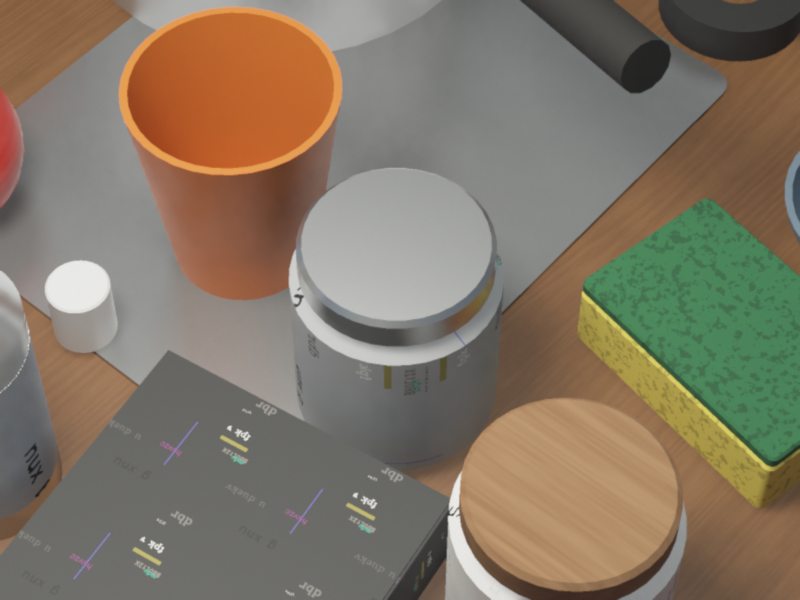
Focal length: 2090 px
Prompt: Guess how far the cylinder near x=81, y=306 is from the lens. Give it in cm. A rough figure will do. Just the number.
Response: 80

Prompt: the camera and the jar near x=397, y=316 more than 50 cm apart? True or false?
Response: true

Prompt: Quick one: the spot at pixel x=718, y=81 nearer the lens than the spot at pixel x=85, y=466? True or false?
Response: false

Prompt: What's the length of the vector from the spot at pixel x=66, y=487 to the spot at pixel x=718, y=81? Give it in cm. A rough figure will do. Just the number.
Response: 35

